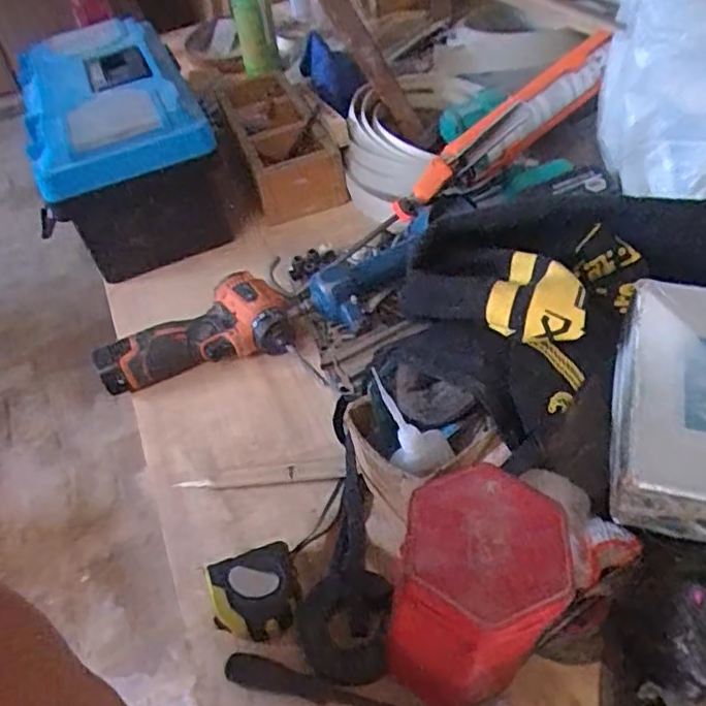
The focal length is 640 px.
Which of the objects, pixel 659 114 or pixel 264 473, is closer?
pixel 264 473

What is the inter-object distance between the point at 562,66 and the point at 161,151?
1.599 feet

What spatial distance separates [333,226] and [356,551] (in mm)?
526

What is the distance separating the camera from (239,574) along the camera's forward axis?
1.637 feet

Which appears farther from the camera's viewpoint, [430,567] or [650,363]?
[650,363]

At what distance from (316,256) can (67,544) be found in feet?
4.625

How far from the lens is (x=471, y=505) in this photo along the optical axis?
354 mm

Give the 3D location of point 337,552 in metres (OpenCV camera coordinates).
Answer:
(-0.013, 0.164, 0.526)

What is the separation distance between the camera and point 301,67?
1.076 m

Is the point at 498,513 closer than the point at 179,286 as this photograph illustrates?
Yes

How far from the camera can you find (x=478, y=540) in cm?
34.0

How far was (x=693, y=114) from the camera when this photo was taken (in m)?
0.641

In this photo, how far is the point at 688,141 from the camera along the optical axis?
2.144ft

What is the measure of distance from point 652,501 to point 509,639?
12.9 centimetres

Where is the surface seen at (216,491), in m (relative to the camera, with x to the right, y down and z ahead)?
(-0.127, 0.129, 0.592)

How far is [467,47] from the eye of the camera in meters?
0.952

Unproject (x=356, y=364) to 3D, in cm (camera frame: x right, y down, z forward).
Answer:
(0.3, 1.1, 60.9)

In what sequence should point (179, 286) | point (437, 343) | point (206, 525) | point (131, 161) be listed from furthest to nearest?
point (179, 286), point (131, 161), point (206, 525), point (437, 343)

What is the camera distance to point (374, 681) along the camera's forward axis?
45.8cm

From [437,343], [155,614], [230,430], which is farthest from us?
[155,614]

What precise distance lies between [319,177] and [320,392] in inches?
13.86

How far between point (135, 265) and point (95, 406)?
4.674 ft

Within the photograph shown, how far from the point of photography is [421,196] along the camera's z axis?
710 millimetres
